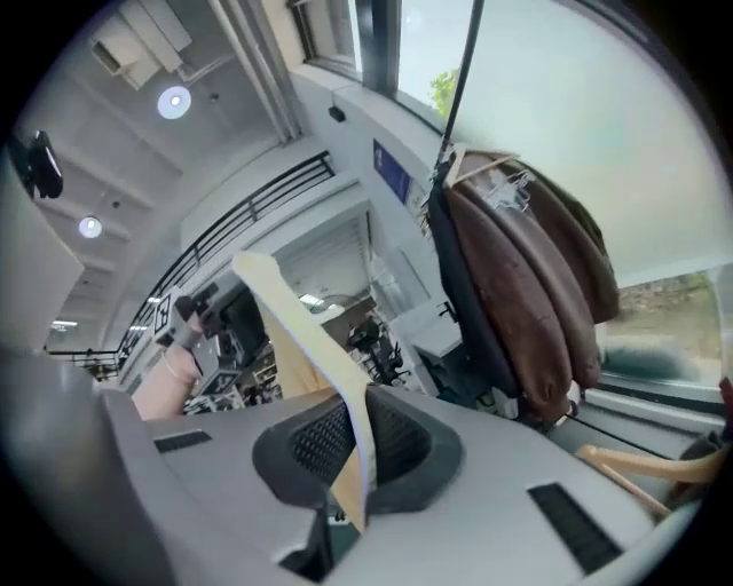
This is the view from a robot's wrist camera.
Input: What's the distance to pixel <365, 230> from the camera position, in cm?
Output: Roughly 270.4 cm from the viewpoint.
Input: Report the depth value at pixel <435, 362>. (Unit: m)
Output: 1.099 m, roughly.
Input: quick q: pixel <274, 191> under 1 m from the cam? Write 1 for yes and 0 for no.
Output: 0
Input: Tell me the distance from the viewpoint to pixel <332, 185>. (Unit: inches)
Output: I'd estimate 71.8 in.
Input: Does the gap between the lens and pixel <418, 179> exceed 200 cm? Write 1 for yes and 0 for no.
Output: 0
